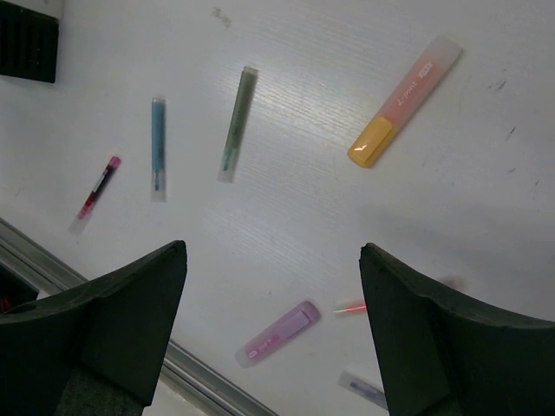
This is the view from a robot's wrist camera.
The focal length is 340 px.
**For my lab report, what is the width of the orange highlighter located at (403,101), in cm? Leave out the unit.**
2.5

**For my lab report, what is the width of the pink highlighter located at (279,333), in cm? Leave out the unit.**
2.5

**which is nearer, the orange highlighter located at (403,101) or the purple pen located at (364,386)**
orange highlighter

**The purple pen located at (364,386) from the thin red pen located at (351,307), distance, in cm? Leave out the unit.**
8.5

**Compute the norm of the vector from the pink highlighter located at (279,333) to the blue pen located at (158,147). Use cm. Leave out the unit.**
24.9

